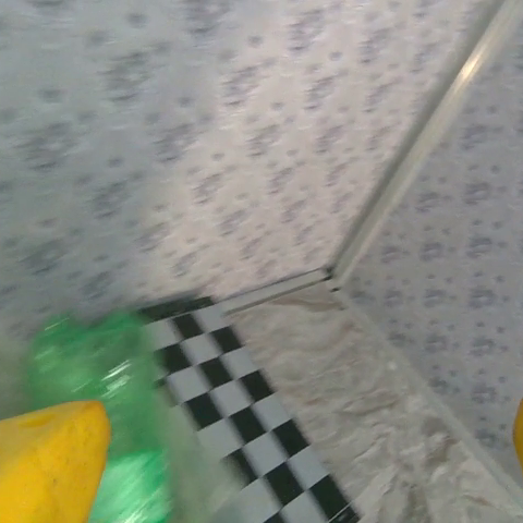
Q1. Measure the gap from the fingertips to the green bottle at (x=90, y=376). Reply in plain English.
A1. Measured from the fingertips, the green bottle at (x=90, y=376) is 138 mm away.

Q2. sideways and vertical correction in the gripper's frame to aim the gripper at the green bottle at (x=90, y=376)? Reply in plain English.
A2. The alignment correction needed for the green bottle at (x=90, y=376) in the end effector's frame is 97 mm left and 57 mm down.

